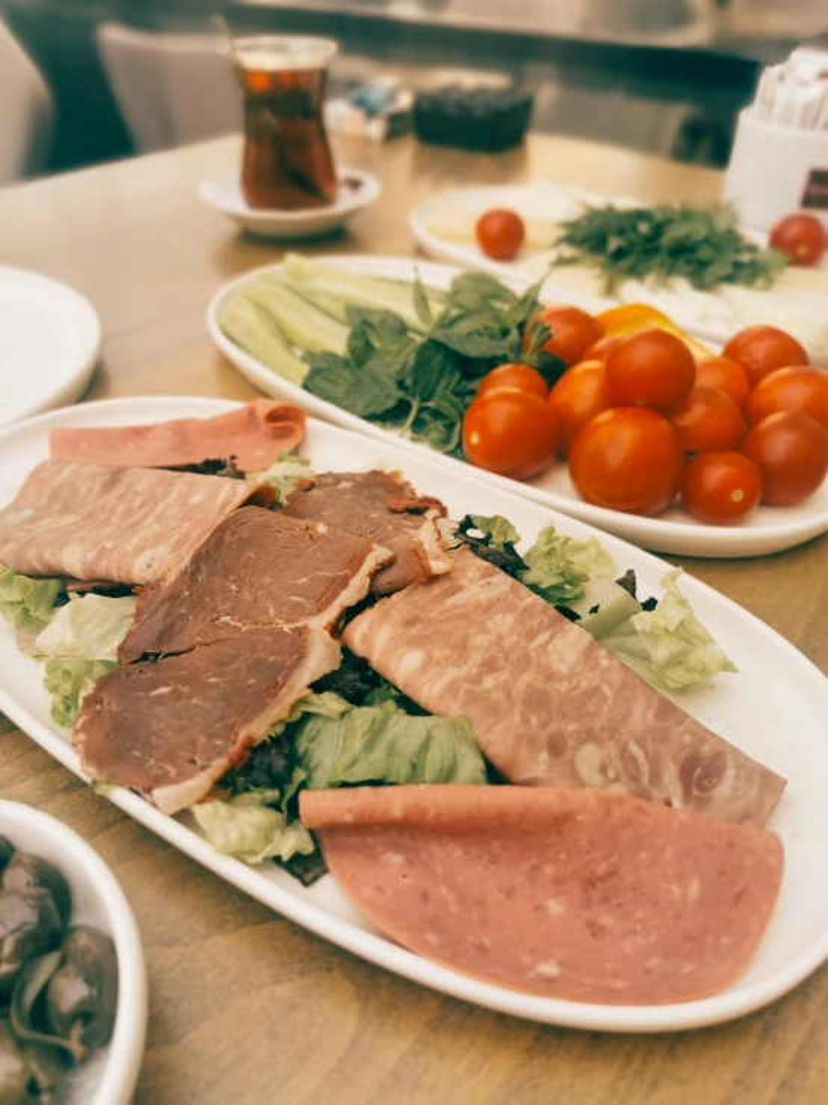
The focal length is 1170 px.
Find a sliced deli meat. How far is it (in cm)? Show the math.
Location: (556, 885)
Endpoints: (305, 823), (767, 921)
Apparent size = sqrt((767 - 305)^2 + (921 - 823)^2) = 472 px
Real size: about 12.6 cm
Distance from the camera = focal length * real size / apparent size = 1170 * 12.6 / 472 = 31.2 cm
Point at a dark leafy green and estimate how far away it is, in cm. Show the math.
Location: (667, 245)
Endpoints: (559, 236), (786, 257)
Apparent size = sqrt((786 - 559)^2 + (257 - 236)^2) = 228 px
Real size: about 11.0 cm
Distance from the camera = focal length * real size / apparent size = 1170 * 11.0 / 228 = 56.4 cm
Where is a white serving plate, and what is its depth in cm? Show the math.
Location: (292, 220)
Endpoints: (205, 202), (377, 198)
Apparent size = sqrt((377 - 205)^2 + (202 - 198)^2) = 172 px
Real size: about 9.1 cm
Distance from the camera = focal length * real size / apparent size = 1170 * 9.1 / 172 = 61.9 cm
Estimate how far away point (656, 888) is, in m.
0.311
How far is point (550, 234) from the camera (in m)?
0.606
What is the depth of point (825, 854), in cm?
32.0
